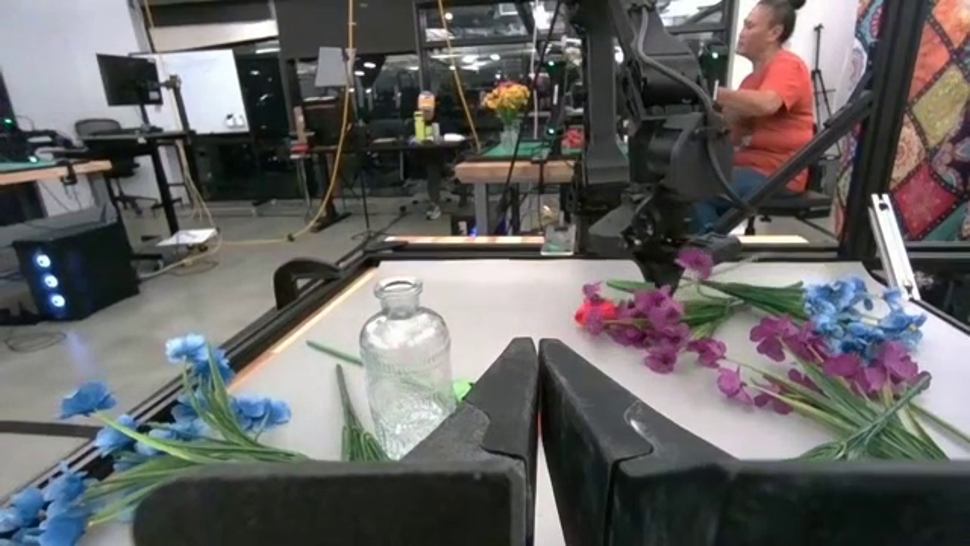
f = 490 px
Measured against the claw, the vase at (405, 340) lies left.
The purple flower at (694, 260) sits 16.8 in from the gripper's fingertips.
In the gripper's forward direction, the gap from the tips to the blue bloom at (93, 399) measures 7.2 in.
The off-center distance of the blue bloom at (93, 399) from the gripper centerline is 11.0 in to the left.
